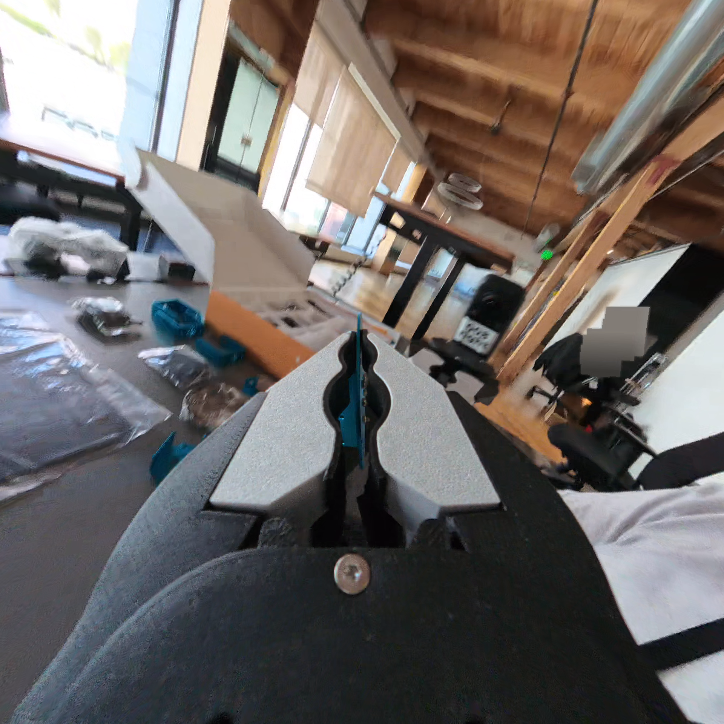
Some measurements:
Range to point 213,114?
2.92 metres.

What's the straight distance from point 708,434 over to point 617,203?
3.50 metres.

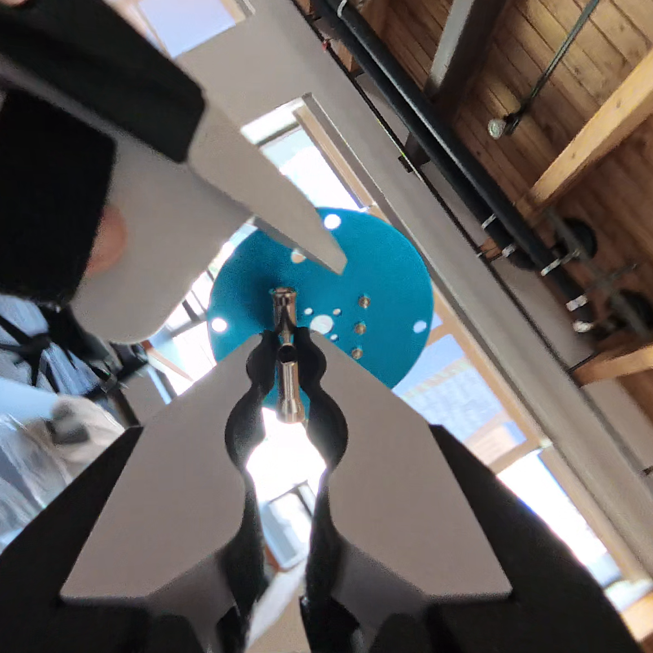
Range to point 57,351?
2.84 metres.

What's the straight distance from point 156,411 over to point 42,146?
3.80 metres.

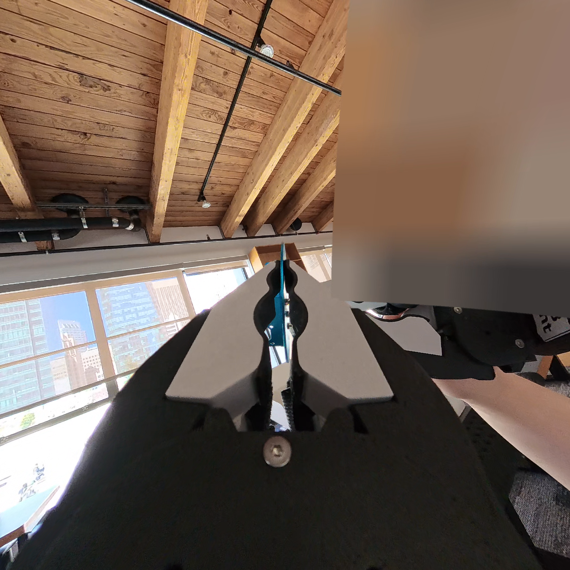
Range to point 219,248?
4.29 metres.

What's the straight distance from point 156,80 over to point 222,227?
2.45 metres.

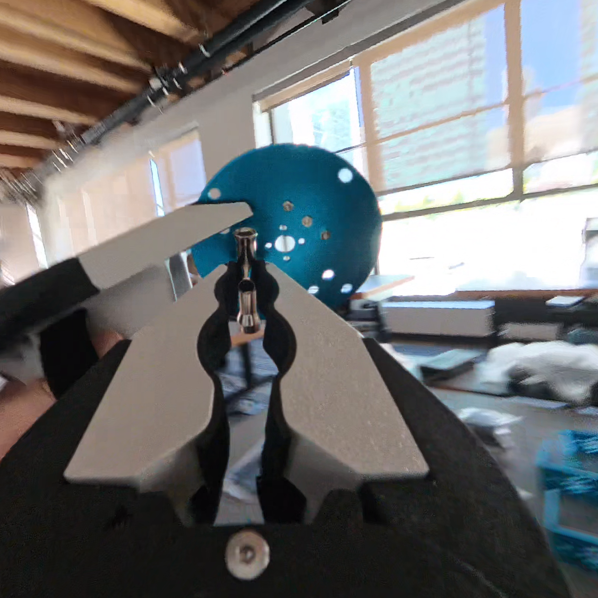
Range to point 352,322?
2.18 metres.

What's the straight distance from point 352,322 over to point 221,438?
2.12 metres.

